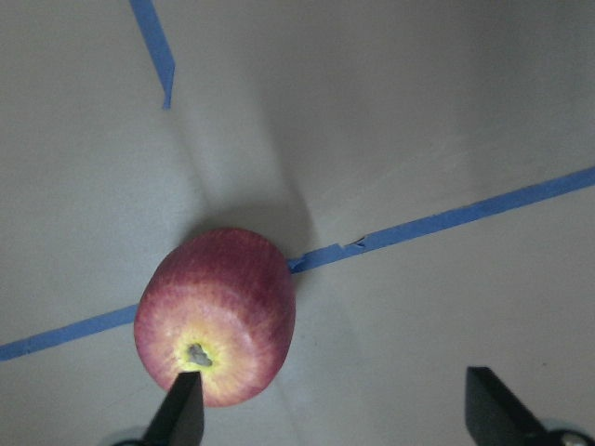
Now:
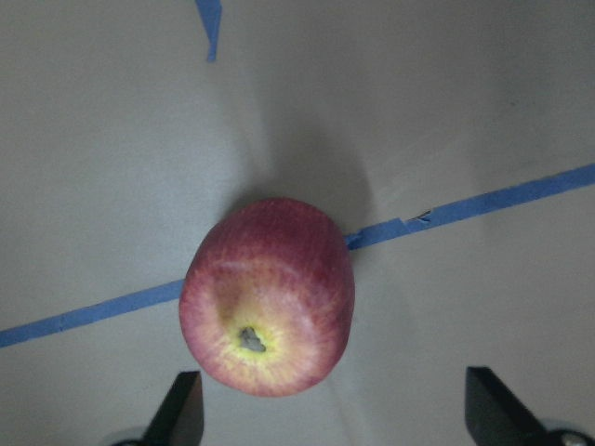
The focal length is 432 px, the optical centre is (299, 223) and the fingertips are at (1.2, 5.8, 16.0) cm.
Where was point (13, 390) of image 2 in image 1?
out of view
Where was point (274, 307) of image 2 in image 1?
[217, 325]
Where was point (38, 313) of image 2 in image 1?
[7, 337]
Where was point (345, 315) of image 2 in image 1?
[283, 331]
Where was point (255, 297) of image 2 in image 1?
[200, 317]
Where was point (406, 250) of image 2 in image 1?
[346, 272]
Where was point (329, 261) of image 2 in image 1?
[267, 283]
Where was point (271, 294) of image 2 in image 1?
[214, 313]
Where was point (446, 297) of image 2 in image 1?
[384, 313]
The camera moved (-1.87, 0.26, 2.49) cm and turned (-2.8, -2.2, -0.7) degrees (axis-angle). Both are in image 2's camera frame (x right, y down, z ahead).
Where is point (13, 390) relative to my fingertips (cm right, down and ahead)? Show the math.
In image 1: out of view, so can't triangulate
Depth ≈ 25.7 cm
Right of the camera ≈ -17.1 cm
Down from the camera ≈ 10.1 cm
From the fingertips = (right, down, depth) − fingertips = (-17.1, 10.1, 25.7) − (1.2, 5.8, 16.0) = (-18.3, 4.3, 9.7) cm
If I closed now, would that point be between the fingertips? no
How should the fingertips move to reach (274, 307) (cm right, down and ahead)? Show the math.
In image 1: (217, 325)
Lens distortion: small
With the camera's turn undone = (217, 325) rotated by (2.8, 2.2, 0.7) degrees = (234, 301)
Disparity in x = 234 − 274 = -40 px
Pixels from centre = 234 − 299 = -65 px
Depth = (focal length × move right − pixels from centre × move ahead) ÷ disparity = (432 × (-1.87) − (-65) × 2.49) ÷ (-40) = (-807.84 − (-161.85)) ÷ (-40) = -645.99 ÷ (-40) = 16.1 cm
Right of the camera = (x − centre x) × depth ÷ focal length = (274 − 299) × 16.1 ÷ 432 = -0.9 cm
Down from the camera = (y − centre y) × depth ÷ focal length = (307 − 223) × 16.1 ÷ 432 = 3.1 cm
From the fingertips = (right, down, depth) − fingertips = (-0.9, 3.1, 16.1) − (1.2, 5.8, 16.0) = (-2.1, -2.7, 0.1) cm
If I closed now, would that point be between the fingertips? no
